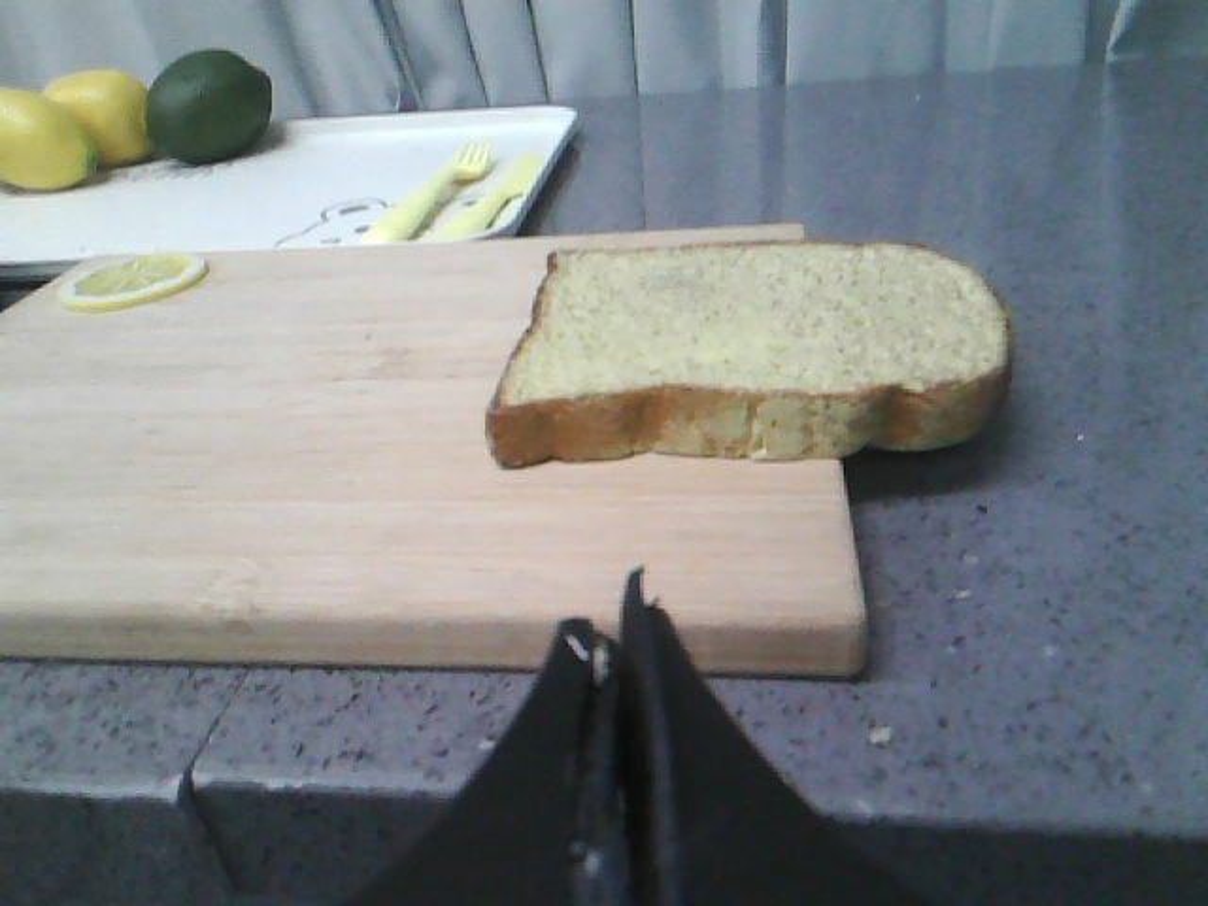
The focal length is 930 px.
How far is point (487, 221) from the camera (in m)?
0.468
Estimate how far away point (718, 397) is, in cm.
24.7
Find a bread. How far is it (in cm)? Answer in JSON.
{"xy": [761, 350], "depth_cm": 26.6}
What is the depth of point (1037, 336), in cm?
32.5
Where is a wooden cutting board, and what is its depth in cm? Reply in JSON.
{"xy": [250, 472], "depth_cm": 26.2}
